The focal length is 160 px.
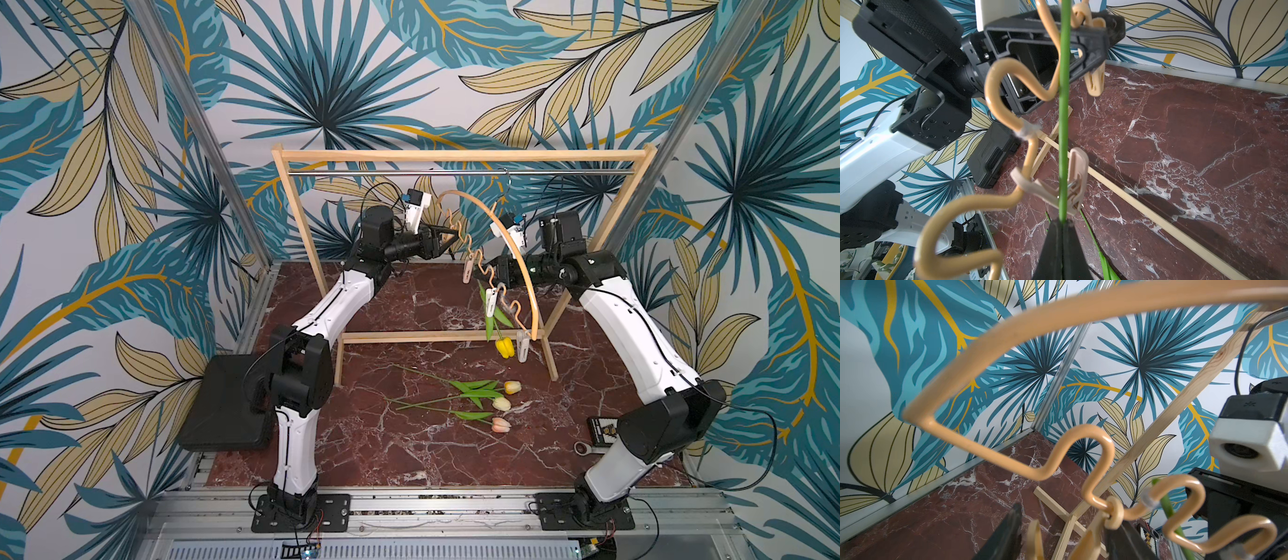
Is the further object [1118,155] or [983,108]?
[983,108]

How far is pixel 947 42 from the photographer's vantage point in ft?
0.51

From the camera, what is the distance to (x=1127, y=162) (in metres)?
0.41

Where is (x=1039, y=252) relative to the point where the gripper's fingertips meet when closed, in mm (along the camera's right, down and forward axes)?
(-57, 249, 347)

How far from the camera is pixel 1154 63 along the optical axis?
0.48m

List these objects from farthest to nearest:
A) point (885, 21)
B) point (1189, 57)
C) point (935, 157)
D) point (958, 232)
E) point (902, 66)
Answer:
1. point (935, 157)
2. point (958, 232)
3. point (1189, 57)
4. point (902, 66)
5. point (885, 21)

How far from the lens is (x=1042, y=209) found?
489mm

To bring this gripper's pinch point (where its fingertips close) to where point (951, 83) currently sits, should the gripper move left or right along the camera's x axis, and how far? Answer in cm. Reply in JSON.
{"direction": "left", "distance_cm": 12.9}

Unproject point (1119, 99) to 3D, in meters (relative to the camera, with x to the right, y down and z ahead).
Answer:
(0.184, -0.111, 0.486)

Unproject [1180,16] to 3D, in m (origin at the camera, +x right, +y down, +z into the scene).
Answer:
(0.257, -0.243, 0.337)

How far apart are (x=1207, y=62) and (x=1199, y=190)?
28.4cm

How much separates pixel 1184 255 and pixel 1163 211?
7.3cm

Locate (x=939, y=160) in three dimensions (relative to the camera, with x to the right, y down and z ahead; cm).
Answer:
(-51.7, 9.4, 67.1)

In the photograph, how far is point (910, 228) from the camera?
12.88 inches

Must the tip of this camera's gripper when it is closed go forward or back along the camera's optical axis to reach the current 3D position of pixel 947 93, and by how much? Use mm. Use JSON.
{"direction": "forward", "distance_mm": 91}

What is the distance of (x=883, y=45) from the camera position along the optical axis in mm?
146

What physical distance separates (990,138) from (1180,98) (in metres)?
0.68

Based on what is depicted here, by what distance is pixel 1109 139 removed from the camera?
0.45m

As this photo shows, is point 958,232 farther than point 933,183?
No

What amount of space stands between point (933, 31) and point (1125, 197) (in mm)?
384

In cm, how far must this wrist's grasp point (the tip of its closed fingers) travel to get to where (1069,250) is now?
2.6

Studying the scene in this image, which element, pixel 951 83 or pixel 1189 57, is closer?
pixel 951 83

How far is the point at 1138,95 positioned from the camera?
18.05 inches

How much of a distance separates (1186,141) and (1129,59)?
30.9 centimetres

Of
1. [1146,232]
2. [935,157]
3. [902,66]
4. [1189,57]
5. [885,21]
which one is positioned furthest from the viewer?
[935,157]

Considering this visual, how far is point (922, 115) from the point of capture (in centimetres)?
18.4

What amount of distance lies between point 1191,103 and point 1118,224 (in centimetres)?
31.9
